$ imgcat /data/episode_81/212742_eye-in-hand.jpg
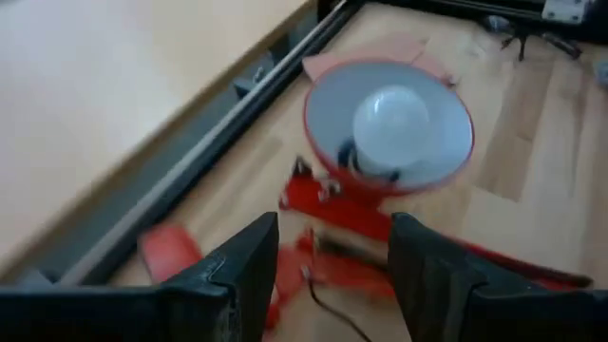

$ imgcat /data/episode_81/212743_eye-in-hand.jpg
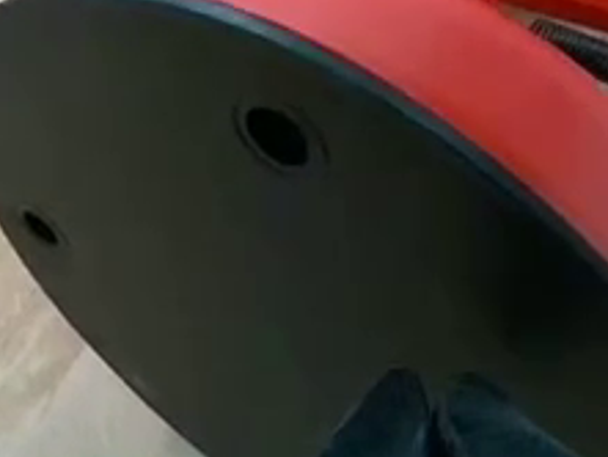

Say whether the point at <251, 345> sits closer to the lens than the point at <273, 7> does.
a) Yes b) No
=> b) No
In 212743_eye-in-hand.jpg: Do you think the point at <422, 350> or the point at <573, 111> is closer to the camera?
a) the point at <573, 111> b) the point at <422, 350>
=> a) the point at <573, 111>
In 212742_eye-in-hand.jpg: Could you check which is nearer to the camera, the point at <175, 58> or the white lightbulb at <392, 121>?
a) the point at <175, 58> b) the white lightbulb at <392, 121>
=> b) the white lightbulb at <392, 121>
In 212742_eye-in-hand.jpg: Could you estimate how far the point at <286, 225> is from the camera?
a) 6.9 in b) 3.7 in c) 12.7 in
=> c) 12.7 in
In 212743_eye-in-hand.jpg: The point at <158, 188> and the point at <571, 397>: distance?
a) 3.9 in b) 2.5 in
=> b) 2.5 in
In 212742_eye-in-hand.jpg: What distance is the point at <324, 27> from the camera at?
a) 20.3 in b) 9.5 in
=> a) 20.3 in
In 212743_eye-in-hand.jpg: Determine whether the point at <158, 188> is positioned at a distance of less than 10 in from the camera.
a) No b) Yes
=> b) Yes
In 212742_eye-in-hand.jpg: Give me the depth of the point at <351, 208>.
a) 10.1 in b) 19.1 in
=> a) 10.1 in
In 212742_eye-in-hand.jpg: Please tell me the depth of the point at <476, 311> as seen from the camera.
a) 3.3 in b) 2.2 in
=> b) 2.2 in
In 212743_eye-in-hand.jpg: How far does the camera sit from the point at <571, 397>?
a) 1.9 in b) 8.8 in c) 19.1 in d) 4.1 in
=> d) 4.1 in
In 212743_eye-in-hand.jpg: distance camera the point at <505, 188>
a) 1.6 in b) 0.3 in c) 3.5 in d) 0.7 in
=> c) 3.5 in
